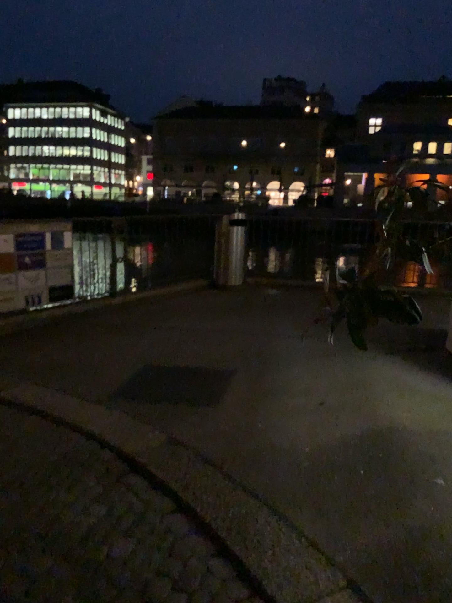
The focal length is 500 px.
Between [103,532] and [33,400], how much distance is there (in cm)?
168

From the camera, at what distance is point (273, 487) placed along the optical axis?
248 cm

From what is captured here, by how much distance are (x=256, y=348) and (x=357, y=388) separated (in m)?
1.28

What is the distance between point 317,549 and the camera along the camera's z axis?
6.68ft

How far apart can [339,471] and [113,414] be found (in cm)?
154

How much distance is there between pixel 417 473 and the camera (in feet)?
8.44

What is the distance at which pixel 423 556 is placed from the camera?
1981 mm

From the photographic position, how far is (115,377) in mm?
4039

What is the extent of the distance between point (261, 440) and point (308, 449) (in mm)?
288

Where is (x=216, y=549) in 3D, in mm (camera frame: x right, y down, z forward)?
(-35, 1047, 2066)

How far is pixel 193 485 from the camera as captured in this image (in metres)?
2.53

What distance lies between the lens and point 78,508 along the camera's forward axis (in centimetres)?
232

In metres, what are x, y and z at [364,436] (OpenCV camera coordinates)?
(0.84, 0.85, 3.01)

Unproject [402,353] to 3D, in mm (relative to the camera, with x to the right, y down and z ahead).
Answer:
(1604, 528, 4527)

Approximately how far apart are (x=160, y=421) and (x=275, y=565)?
4.76 feet

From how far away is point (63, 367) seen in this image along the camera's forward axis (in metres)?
4.25

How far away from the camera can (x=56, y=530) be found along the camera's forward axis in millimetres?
2160
